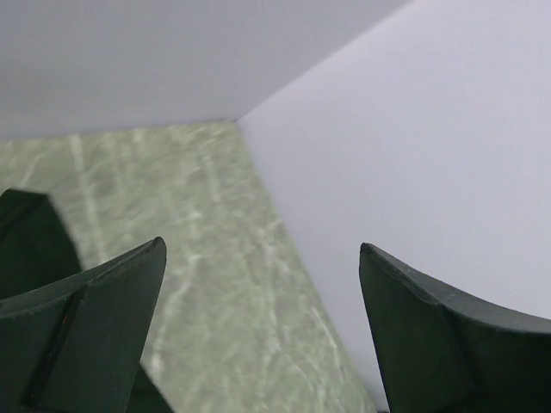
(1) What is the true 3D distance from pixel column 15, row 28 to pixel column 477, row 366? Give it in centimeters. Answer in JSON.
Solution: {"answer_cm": 29.0}
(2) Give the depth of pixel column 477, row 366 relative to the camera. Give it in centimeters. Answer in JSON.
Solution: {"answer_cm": 6.2}
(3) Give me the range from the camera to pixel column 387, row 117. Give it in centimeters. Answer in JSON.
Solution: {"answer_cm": 56.5}
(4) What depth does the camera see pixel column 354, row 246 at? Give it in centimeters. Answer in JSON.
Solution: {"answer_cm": 64.9}
